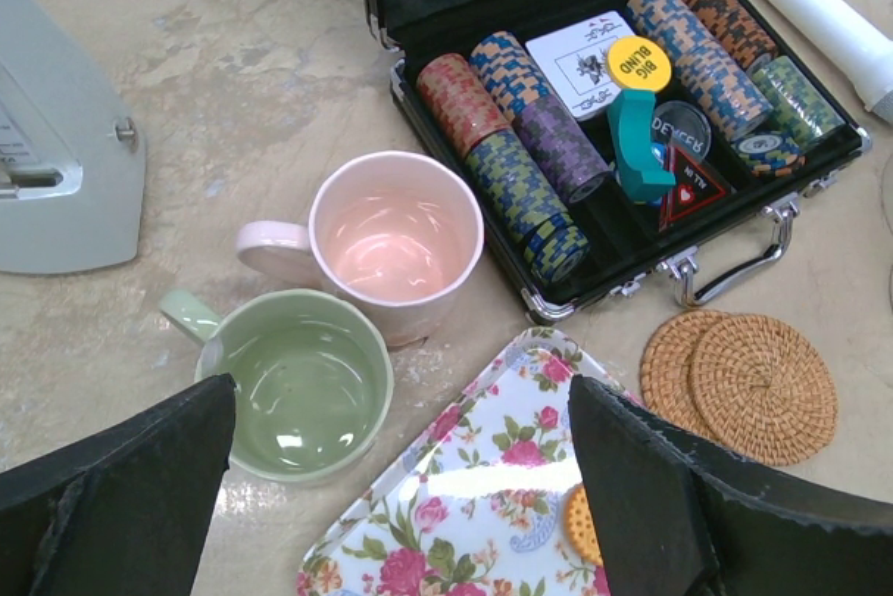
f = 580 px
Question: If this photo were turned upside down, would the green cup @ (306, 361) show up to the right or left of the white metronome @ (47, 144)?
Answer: left

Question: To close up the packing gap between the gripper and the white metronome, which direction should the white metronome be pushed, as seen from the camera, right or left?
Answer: right

